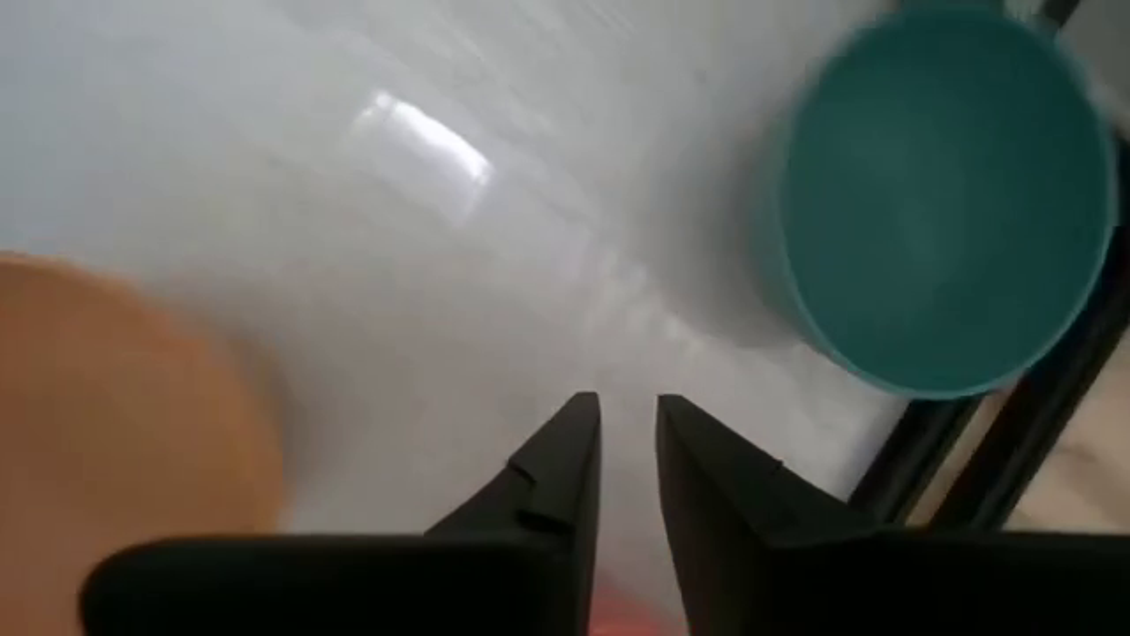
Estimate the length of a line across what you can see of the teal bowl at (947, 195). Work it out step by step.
True size ~ 16.0 cm
Edge pixels: (822, 353), (1061, 53)
Size in pixels = sqrt((1061 - 822)**2 + (353 - 53)**2) = 384 px
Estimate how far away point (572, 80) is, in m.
0.279
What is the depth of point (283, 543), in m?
0.035
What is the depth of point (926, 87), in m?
0.266
